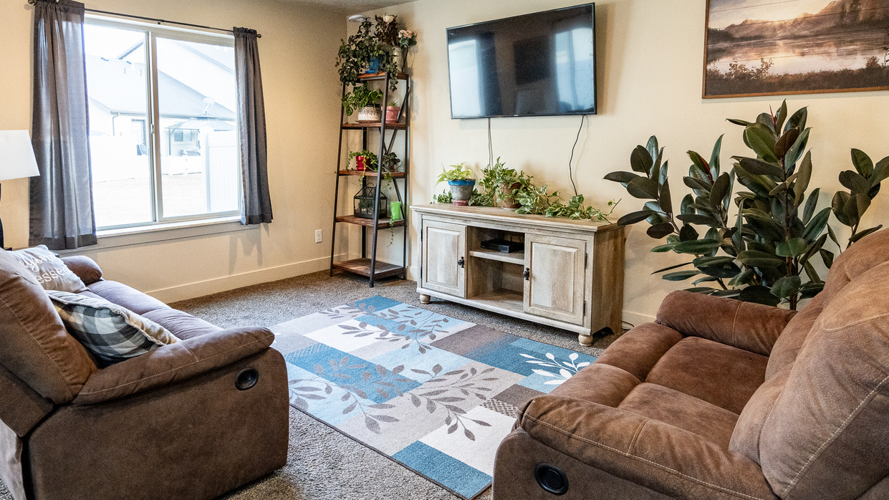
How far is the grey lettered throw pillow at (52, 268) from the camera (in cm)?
270.7
